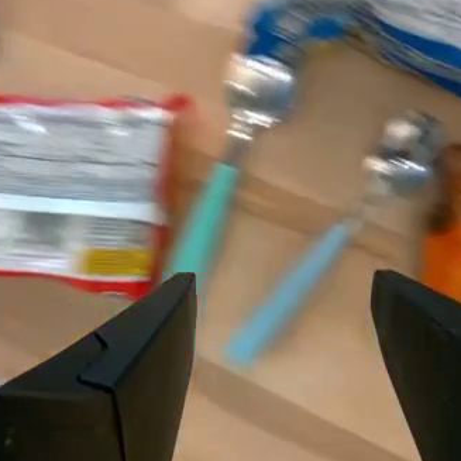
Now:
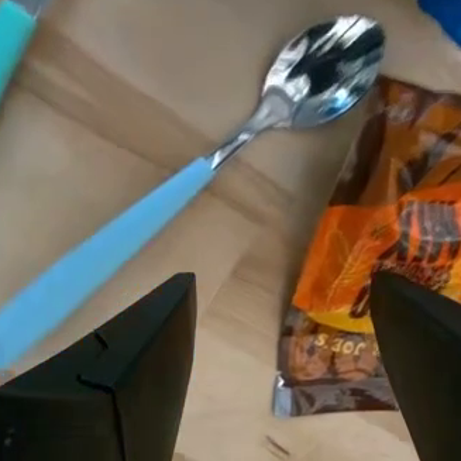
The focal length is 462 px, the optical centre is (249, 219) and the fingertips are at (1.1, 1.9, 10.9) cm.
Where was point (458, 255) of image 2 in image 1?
out of view
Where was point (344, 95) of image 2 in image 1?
[422, 164]
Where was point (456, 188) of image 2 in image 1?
out of view
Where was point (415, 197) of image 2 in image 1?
out of view
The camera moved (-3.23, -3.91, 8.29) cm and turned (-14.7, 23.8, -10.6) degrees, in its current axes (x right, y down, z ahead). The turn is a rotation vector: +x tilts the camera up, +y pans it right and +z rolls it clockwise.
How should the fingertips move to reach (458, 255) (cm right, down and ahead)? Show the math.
In image 1: out of view, so can't triangulate
Depth ~ 16.0 cm
Right of the camera = (x - centre x) * depth / focal length = (458 - 249) * 16.0 / 462 = 7.2 cm
Down from the camera = (y - centre y) * depth / focal length = (255 - 219) * 16.0 / 462 = 1.2 cm
Offset = (right, down, depth) - fingertips = (7.2, 1.2, 16.0) - (1.1, 1.9, 10.9) = (6.1, -0.7, 5.1) cm
If I closed now, would that point be between the fingertips? no
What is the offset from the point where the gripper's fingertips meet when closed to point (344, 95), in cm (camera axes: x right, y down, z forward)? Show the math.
In image 1: (422, 164)
Lens distortion: small
With the camera's turn undone = (422, 164) rotated by (14.7, -23.8, 10.6) degrees = (245, 60)
Parallax in x = 245 - 344 = -99 px
Pixels from centre = 245 - 249 = -4 px
Depth = (focal length * move right - pixels from centre * move ahead) / parallax = (462 * (-3.23) - (-4) * 8.29) / (-99) = (-1492.26 - (-33.16)) / (-99) = -1459.1 / (-99) = 14.7 cm
Right of the camera = (x - centre x) * depth / focal length = (344 - 249) * 14.7 / 462 = 3.0 cm
Down from the camera = (y - centre y) * depth / focal length = (95 - 219) * 14.7 / 462 = -3.9 cm
Offset = (right, down, depth) - fingertips = (3.0, -3.9, 14.7) - (1.1, 1.9, 10.9) = (1.9, -5.8, 3.8) cm
If I closed now, would that point be between the fingertips? no
